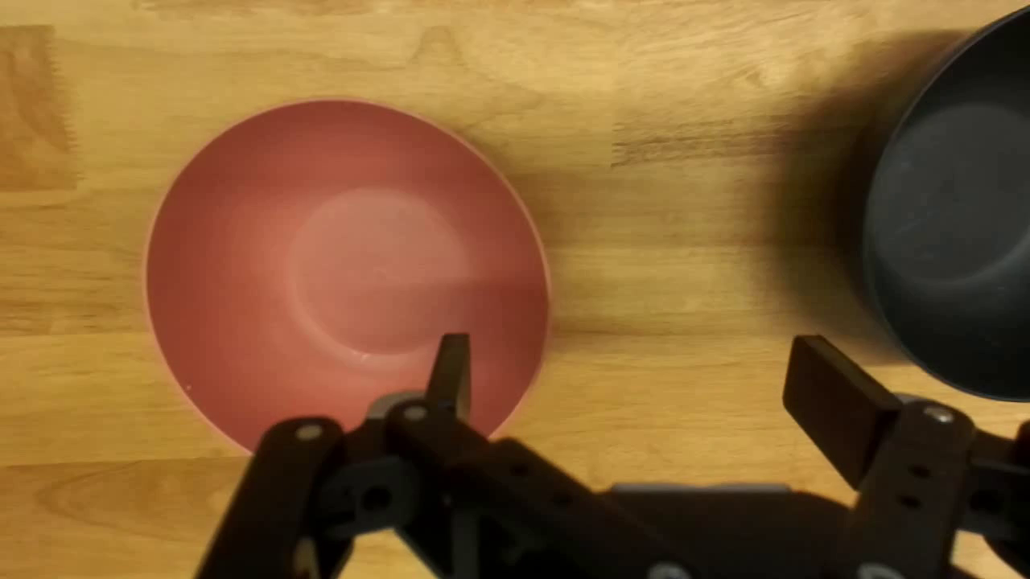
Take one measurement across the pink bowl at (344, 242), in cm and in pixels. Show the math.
True span ≈ 16.9 cm
Edge pixels: (146, 284), (544, 258)
Span in the image = sqrt((544 - 146)^2 + (284 - 258)^2) = 399 px
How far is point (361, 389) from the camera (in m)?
0.32
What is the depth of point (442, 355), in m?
0.14
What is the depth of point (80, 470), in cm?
34.1
